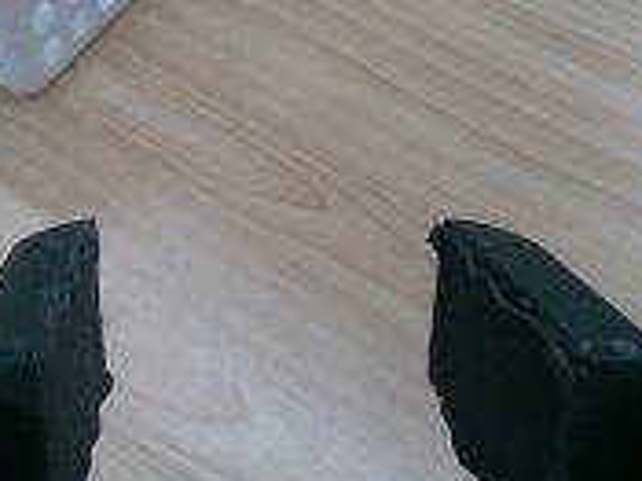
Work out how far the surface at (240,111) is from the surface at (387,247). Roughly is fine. 6 cm
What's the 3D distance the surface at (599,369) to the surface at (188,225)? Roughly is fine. 17 cm
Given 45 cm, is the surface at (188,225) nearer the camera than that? yep
